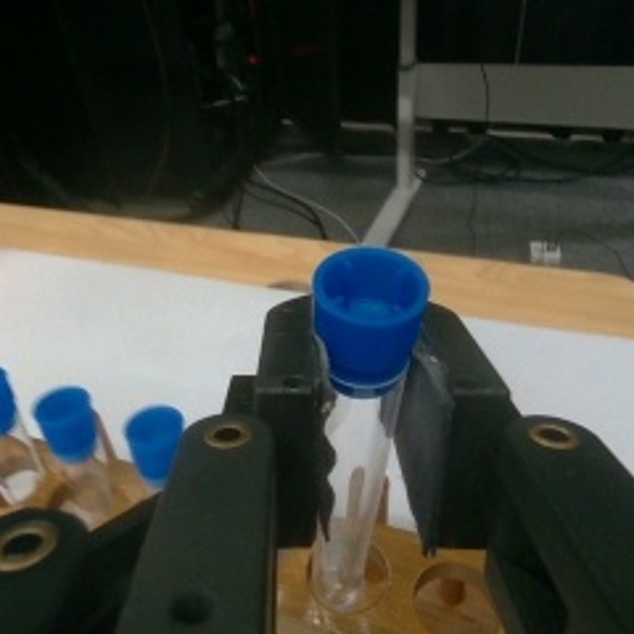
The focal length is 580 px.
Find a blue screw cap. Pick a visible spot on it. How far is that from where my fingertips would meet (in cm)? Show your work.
Where the fingertips would meet: pixel (345, 349), depth ≈ 11.2 cm
Blue screw cap: pixel (62, 410), depth ≈ 16.4 cm
Forward = object depth − fingertip depth = 16.4 − 11.2 = 5.2 cm
Right of the fingertips ≈ -7.7 cm
Down from the fingertips ≈ 2.1 cm
Total distance = √(forward² + right² + down²) = √(5.2² + (-7.7)² + 2.1²) = 9.5 cm
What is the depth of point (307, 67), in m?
1.74
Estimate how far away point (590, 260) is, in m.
1.44
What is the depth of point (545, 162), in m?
1.86
